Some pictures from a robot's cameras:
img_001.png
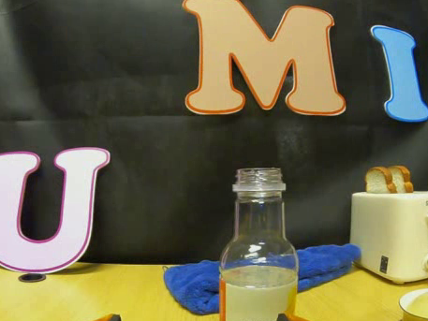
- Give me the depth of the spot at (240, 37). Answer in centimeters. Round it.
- It's 60 centimetres away.
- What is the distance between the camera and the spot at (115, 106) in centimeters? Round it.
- 57 centimetres, roughly.
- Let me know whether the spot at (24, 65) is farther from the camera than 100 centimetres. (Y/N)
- N
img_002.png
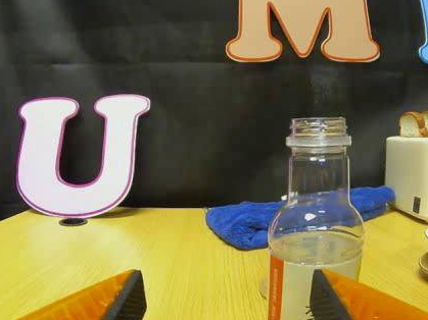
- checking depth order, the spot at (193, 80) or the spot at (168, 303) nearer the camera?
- I'd say the spot at (168, 303).
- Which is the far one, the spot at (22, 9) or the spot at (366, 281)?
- The spot at (22, 9) is the farther one.
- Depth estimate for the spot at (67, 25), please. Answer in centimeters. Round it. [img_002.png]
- Somewhere near 60 centimetres.
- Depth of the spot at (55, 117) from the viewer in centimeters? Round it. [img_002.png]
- About 62 centimetres from the camera.
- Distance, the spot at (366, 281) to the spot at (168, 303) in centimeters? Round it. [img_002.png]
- That's roughly 20 centimetres.
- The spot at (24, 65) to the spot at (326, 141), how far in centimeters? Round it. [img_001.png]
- Straight line: 70 centimetres.
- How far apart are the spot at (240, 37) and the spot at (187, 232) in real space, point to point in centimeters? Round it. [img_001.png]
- Straight line: 48 centimetres.
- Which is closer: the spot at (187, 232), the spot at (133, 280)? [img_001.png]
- The spot at (133, 280) is the nearer one.
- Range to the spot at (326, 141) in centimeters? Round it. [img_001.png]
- Estimated at 61 centimetres.
